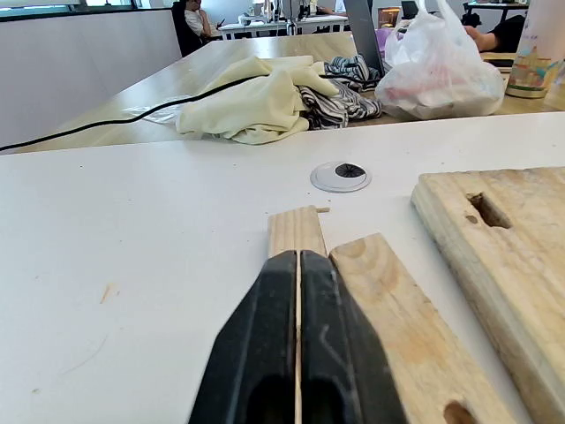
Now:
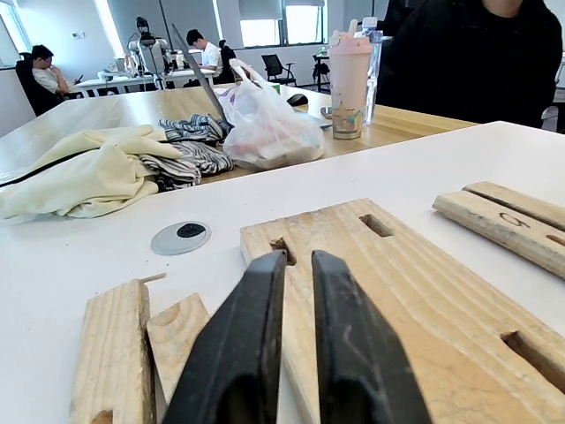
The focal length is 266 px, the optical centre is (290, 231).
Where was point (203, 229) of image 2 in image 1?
[362, 171]
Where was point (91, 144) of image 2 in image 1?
[260, 70]
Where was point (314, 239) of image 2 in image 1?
[532, 203]
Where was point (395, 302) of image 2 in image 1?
out of view
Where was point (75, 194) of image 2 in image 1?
[244, 118]
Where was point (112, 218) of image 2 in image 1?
[270, 148]
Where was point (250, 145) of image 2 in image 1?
[409, 89]
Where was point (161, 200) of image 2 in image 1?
[315, 138]
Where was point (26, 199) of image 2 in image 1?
[201, 118]
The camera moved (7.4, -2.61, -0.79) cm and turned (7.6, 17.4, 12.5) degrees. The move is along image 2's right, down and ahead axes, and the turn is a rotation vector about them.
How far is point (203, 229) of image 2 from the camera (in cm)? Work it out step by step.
Match in image 1: (362, 171)
Lens distortion: small
With the camera's turn undone = (362, 171) rotated by (-7.6, -17.4, -12.5) degrees = (269, 204)
Shift in x = 269 - 203 = 66 px
Pixels from centre = 269 - 290 = -21 px
Depth = (focal length × move right - pixels from centre × move ahead) / shift = (266 × 7.4 - (-21) × (-0.79)) / 66 = (1968.4 - 16.59) / 66 = 1951.81 / 66 = 29.6 cm
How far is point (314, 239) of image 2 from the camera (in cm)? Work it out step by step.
Match in image 1: (532, 203)
Lens distortion: small
With the camera's turn undone = (532, 203) rotated by (-7.6, -17.4, -12.5) degrees = (406, 206)
Shift in x = 406 - 314 = 92 px
Pixels from centre = 406 - 290 = 116 px
Depth = (focal length × move right - pixels from centre × move ahead) / shift = (266 × 7.4 - 116 × (-0.79)) / 92 = (1968.4 - (-91.64)) / 92 = 2060.04 / 92 = 22.4 cm
